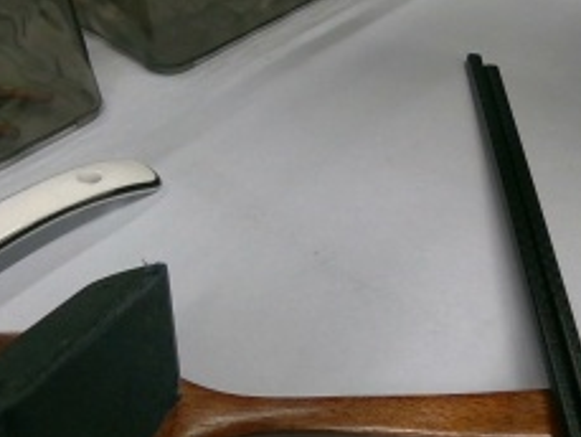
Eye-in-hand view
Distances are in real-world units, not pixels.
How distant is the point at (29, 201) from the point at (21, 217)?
About 6 mm apart.
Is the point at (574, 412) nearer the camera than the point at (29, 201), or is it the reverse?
The point at (574, 412) sits closer.
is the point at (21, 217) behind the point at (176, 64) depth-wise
no
